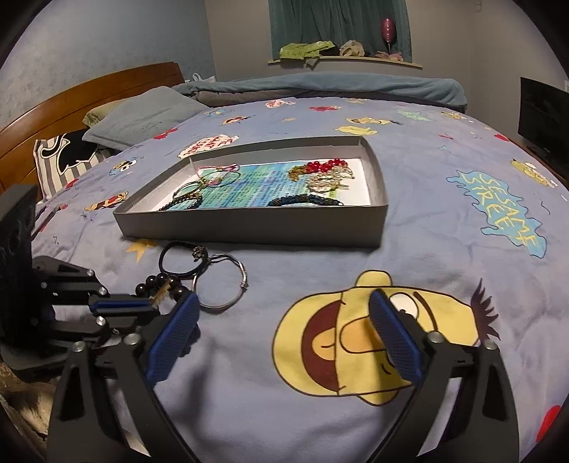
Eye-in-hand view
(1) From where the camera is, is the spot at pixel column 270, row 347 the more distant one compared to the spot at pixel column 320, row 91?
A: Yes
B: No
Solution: B
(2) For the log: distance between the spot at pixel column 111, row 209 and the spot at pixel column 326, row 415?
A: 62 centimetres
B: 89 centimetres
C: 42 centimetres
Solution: C
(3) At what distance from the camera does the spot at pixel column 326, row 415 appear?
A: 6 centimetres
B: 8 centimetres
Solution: B
